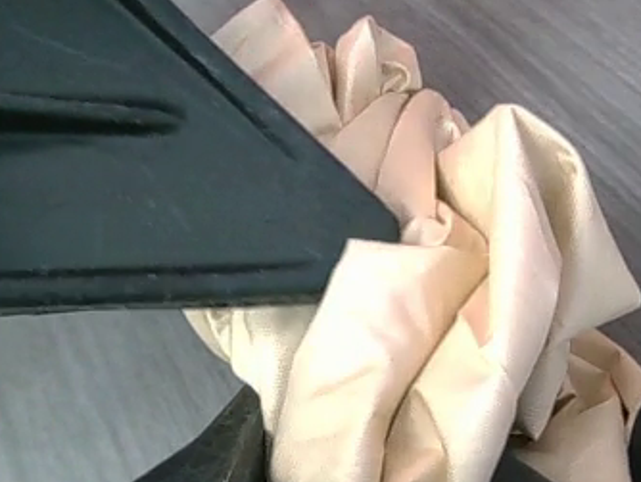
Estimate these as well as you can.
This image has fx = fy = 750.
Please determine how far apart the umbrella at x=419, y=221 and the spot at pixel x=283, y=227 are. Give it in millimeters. 22
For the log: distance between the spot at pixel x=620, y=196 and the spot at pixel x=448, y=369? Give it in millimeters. 91
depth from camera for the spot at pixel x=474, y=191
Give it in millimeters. 115
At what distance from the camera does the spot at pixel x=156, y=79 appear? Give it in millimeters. 100
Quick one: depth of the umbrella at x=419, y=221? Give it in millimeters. 112
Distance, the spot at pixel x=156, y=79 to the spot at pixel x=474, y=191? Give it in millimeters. 49
